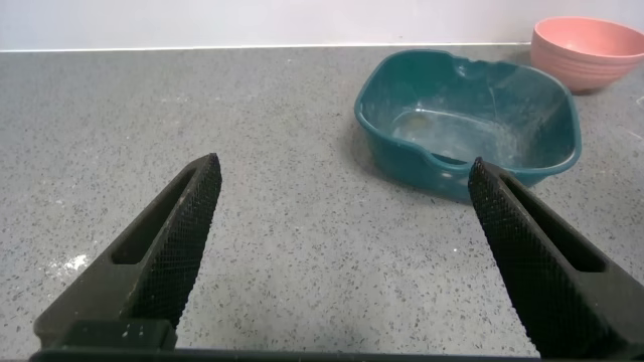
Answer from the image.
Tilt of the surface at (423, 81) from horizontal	75°
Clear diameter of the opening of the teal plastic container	21 centimetres
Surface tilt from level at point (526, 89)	72°
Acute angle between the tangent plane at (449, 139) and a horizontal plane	1°
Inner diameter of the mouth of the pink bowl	13 centimetres
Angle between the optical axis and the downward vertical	44°
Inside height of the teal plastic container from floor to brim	7 centimetres
